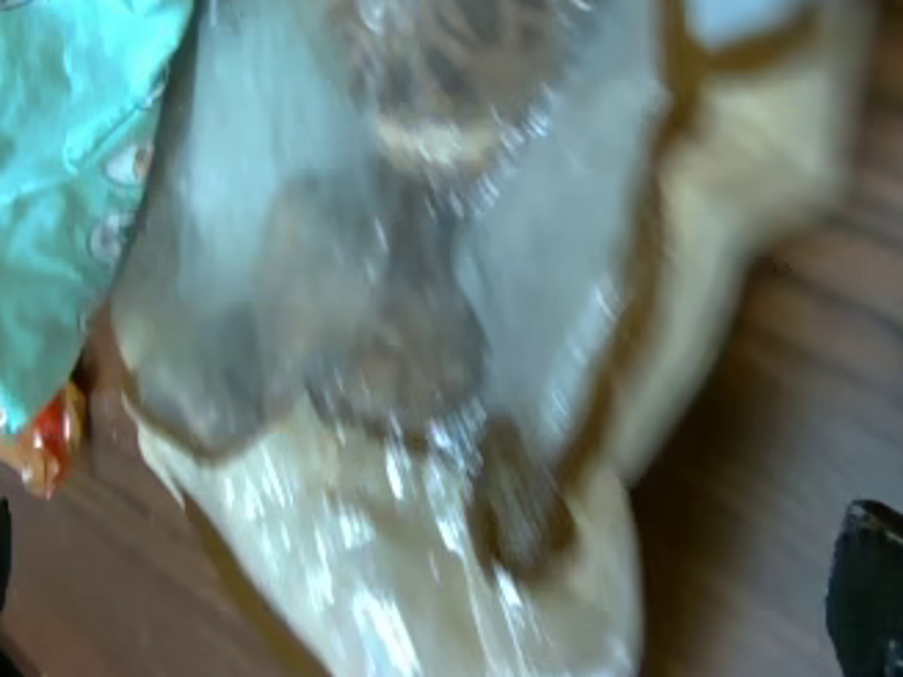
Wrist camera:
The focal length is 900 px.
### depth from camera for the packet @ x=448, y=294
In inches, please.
roughly 4.5 inches

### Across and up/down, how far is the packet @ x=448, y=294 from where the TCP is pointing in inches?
0.2 inches to the right, then 0.6 inches up

